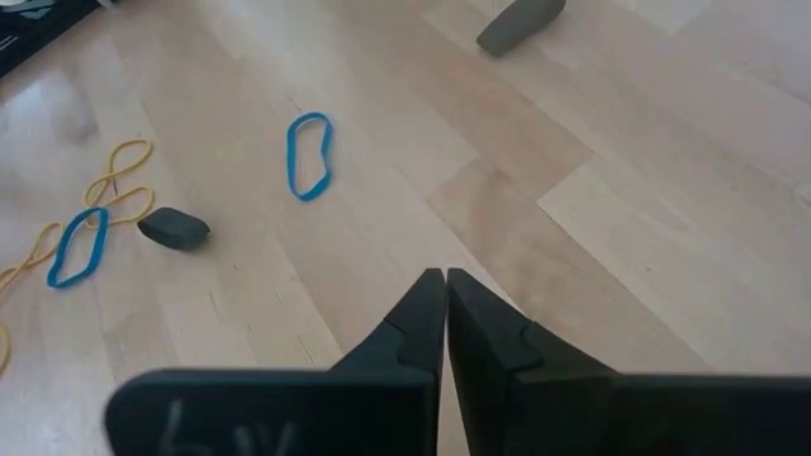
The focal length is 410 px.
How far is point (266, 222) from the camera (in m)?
0.288
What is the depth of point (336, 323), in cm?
24.3
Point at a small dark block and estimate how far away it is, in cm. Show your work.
Position in the image: (170, 227)
Opposite edges: (165, 246), (180, 211)
Span in pixels = √((180 − 165)² + (246 − 211)²) = 38 px
Physical span ≈ 2.7 cm
Distance from the camera = focal length × physical span ÷ span in pixels = 410 × 2.7 ÷ 38 = 29.1 cm
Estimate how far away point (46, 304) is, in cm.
31.5
